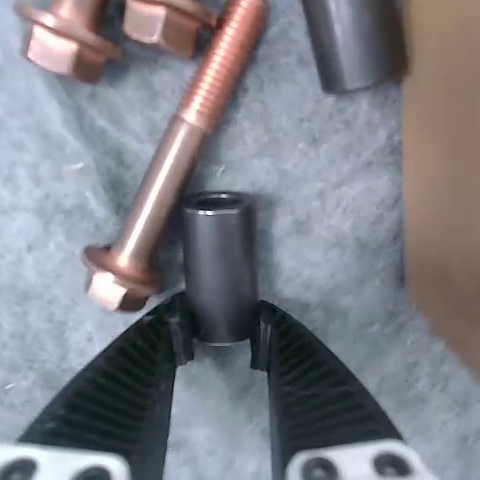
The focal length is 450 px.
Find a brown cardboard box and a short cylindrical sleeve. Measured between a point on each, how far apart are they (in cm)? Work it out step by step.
Brown cardboard box: pixel (452, 180), depth ≈ 8.8 cm
Short cylindrical sleeve: pixel (218, 255), depth ≈ 10.5 cm
Offset in the image plane ≈ 4.9 cm
Depth offset = 10.5 − 8.8 = 1.7 cm
Total distance = √(offset in the image plane² + depth offset²) = √(4.9² + 1.7²) = 5.2 cm
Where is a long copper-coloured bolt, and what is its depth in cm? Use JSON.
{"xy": [178, 169], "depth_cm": 10.3}
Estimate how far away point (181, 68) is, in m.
0.103
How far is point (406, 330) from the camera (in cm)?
13.3
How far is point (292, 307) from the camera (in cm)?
12.6
